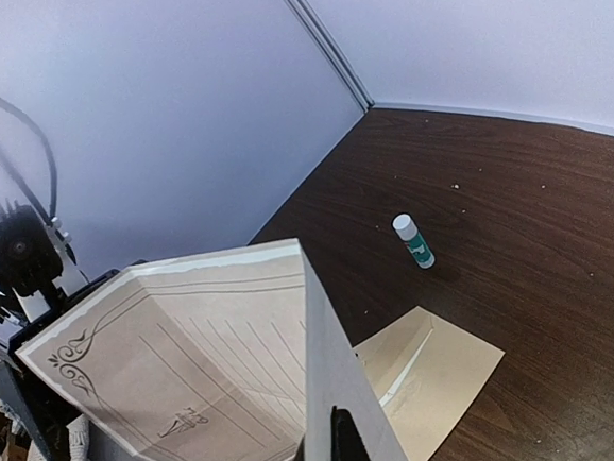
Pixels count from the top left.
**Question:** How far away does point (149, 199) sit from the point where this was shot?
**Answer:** 68.1 cm.

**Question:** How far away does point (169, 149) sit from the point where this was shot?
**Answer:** 67.8 cm.

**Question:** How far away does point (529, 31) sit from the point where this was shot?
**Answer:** 40.2 cm.

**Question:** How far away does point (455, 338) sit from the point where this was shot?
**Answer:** 37.7 cm.

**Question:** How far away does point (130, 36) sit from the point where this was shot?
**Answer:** 56.7 cm.

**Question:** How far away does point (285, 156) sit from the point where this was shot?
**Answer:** 82.2 cm.

